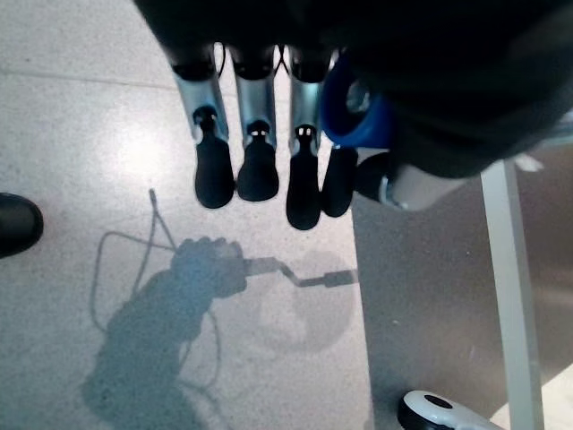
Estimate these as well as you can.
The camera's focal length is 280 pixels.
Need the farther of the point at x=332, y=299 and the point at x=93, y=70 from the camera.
the point at x=332, y=299

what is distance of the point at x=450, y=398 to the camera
about 57.7 cm

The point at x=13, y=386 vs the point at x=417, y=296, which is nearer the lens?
the point at x=13, y=386

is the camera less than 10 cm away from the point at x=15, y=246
no

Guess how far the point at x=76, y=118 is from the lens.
about 33.4 cm

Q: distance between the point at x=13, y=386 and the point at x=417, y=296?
about 61.4 cm

